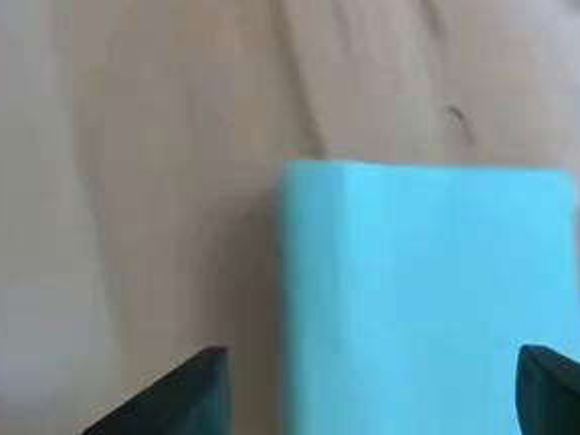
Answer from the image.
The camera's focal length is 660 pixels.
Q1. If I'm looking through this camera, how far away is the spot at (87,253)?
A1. It's about 14 centimeters away.

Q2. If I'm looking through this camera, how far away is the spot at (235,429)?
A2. It's about 14 centimeters away.

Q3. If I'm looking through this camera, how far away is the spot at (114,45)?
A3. It's about 16 centimeters away.

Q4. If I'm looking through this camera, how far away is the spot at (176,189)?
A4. It's about 15 centimeters away.

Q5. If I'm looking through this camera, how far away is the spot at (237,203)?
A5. It's about 15 centimeters away.

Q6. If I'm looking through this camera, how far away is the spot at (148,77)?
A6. It's about 16 centimeters away.

